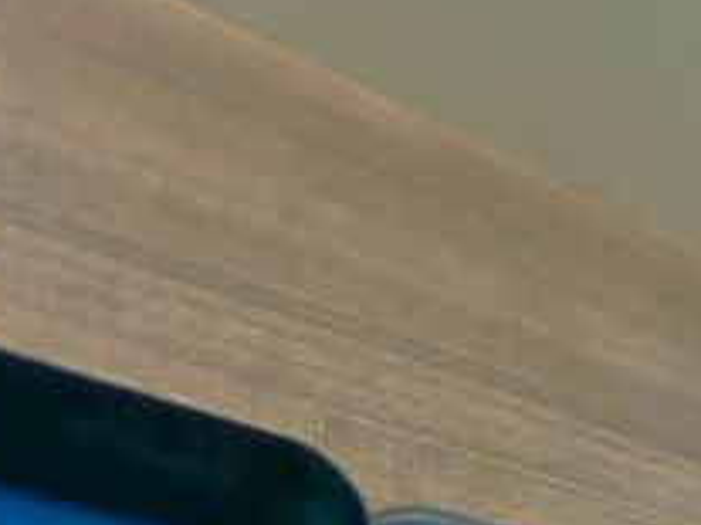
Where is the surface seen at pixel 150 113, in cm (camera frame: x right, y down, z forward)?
(-8.4, -6.5, 49.7)

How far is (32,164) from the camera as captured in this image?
43.0cm

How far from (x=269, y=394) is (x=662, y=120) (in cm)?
35.0

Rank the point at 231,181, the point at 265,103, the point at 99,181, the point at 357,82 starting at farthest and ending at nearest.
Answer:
the point at 357,82 → the point at 265,103 → the point at 231,181 → the point at 99,181

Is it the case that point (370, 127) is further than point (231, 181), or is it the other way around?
point (370, 127)

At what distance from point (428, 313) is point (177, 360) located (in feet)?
0.419

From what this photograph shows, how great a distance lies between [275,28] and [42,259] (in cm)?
26.0

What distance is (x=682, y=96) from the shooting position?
0.624m

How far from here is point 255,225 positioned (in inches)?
18.29

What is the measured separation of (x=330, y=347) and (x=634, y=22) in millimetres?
294

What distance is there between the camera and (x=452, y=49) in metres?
0.613

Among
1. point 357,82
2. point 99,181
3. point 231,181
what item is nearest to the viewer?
point 99,181

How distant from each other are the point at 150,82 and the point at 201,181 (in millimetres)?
71

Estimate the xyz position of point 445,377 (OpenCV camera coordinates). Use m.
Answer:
(0.039, 0.046, 0.441)

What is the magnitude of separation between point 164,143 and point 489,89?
218mm

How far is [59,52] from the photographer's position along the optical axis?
1.648 feet

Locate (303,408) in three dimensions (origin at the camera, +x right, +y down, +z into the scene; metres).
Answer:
(-0.015, 0.050, 0.390)

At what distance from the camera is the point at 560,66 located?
616 mm

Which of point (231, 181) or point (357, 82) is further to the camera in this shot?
point (357, 82)

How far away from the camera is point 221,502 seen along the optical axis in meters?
0.311

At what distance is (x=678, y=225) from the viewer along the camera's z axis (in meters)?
0.676

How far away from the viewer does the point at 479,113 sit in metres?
0.635
